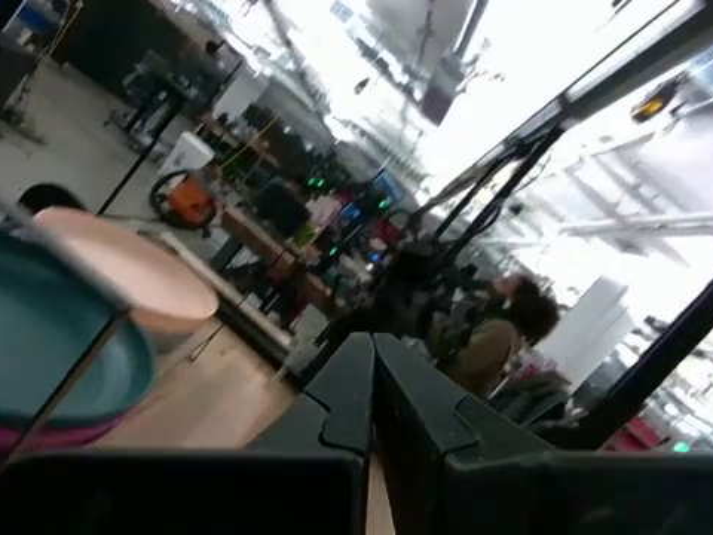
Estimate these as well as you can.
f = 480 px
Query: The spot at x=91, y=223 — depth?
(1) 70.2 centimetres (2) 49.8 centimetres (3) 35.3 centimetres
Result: 2
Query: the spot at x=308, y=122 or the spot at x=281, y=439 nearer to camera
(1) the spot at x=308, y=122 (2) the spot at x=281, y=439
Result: 2
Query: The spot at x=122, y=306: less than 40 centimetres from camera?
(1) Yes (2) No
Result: 1
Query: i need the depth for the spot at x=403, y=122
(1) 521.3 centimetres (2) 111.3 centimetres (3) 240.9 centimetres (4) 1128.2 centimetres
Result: 1
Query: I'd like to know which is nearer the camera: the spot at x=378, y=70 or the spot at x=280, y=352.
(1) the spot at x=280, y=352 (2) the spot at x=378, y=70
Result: 1
